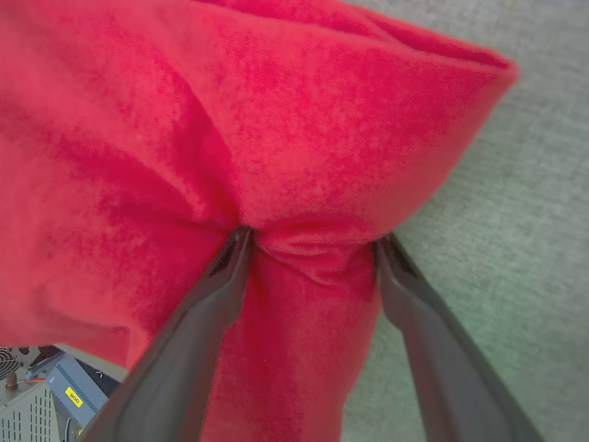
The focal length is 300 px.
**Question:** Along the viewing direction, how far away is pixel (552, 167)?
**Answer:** 7.1 cm

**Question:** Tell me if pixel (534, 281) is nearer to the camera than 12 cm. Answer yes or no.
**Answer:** Yes

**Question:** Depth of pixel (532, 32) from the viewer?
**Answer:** 6.6 cm

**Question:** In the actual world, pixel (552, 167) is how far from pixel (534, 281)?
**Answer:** 3.1 cm

